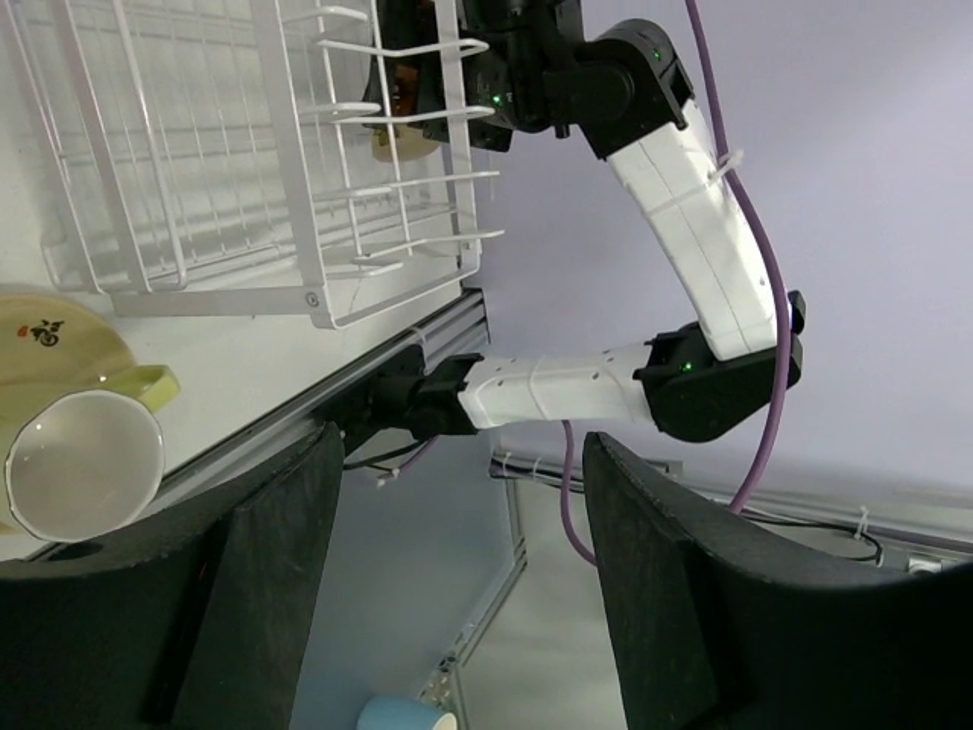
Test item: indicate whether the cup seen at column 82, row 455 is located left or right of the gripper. The answer is left.
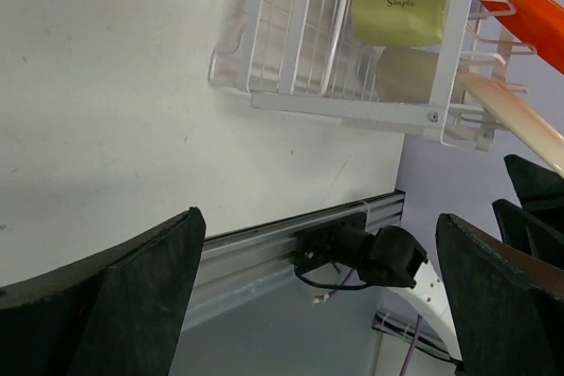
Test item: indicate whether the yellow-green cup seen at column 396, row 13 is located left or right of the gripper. The answer is right.
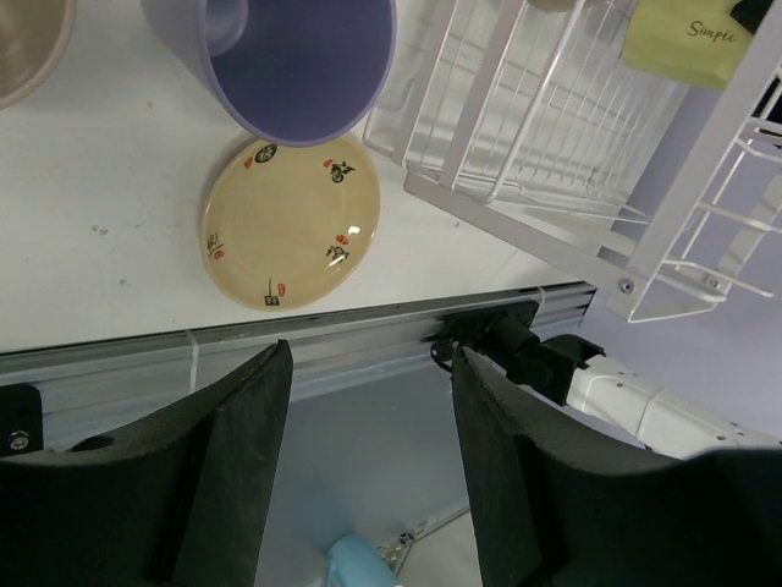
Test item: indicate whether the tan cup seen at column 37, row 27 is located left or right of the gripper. The answer is left.
